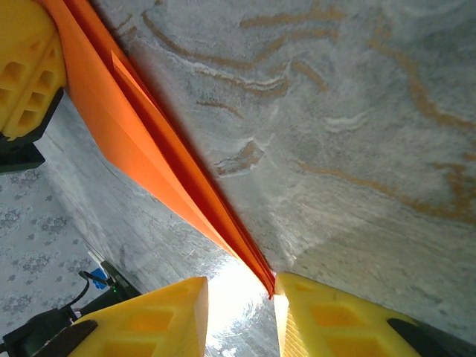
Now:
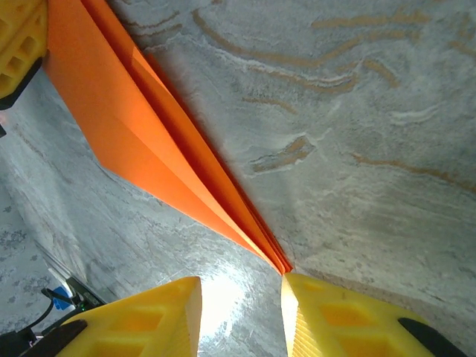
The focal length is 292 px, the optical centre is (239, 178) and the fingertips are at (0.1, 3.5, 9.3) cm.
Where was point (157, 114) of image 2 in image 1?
[139, 117]
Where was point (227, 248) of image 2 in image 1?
[211, 246]
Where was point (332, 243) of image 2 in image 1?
[294, 250]
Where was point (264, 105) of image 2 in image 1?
[215, 108]
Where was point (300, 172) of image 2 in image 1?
[256, 177]
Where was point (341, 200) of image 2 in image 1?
[294, 208]
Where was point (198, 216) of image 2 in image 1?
[184, 216]
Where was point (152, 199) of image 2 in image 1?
[147, 196]
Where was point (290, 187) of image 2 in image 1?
[250, 191]
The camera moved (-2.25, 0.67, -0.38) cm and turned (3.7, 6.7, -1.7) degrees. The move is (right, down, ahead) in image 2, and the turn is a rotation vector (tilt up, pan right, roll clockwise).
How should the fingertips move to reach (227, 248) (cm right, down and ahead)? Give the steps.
Same point in image 1: (211, 246)
Lens distortion: small
With the camera's turn undone = (211, 246) rotated by (-3.7, -6.7, 1.7) degrees = (173, 266)
Parallax in x = 173 - 227 = -54 px
Pixels from centre = 173 - 239 = -66 px
Depth = (focal length · move right - pixels from centre · move ahead) / parallax = (292 · (-2.25) - (-66) · (-0.38)) / (-54) = (-657 - 25.08) / (-54) = -682.08 / (-54) = 12.6 cm
Right of the camera = (x - centre x) · depth / focal length = (227 - 239) · 12.6 / 292 = -0.5 cm
Down from the camera = (y - centre y) · depth / focal length = (248 - 178) · 12.6 / 292 = 3.0 cm
Offset = (right, down, depth) - fingertips = (-0.5, 3.0, 12.6) - (0.1, 3.5, 9.3) = (-0.6, -0.5, 3.3) cm
Between the fingers? no
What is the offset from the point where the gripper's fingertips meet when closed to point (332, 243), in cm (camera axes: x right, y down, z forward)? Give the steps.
Same point in image 1: (294, 250)
Lens distortion: small
With the camera's turn undone = (294, 250) rotated by (-3.7, -6.7, 1.7) degrees = (257, 270)
Parallax in x = 257 - 332 = -75 px
Pixels from centre = 257 - 239 = 18 px
Depth = (focal length · move right - pixels from centre · move ahead) / parallax = (292 · (-2.25) - 18 · (-0.38)) / (-75) = (-657 - (-6.84)) / (-75) = -650.16 / (-75) = 8.7 cm
Right of the camera = (x - centre x) · depth / focal length = (332 - 239) · 8.7 / 292 = 2.8 cm
Down from the camera = (y - centre y) · depth / focal length = (243 - 178) · 8.7 / 292 = 1.9 cm
Offset = (right, down, depth) - fingertips = (2.8, 1.9, 8.7) - (0.1, 3.5, 9.3) = (2.7, -1.6, -0.6) cm
Between the fingers? maybe
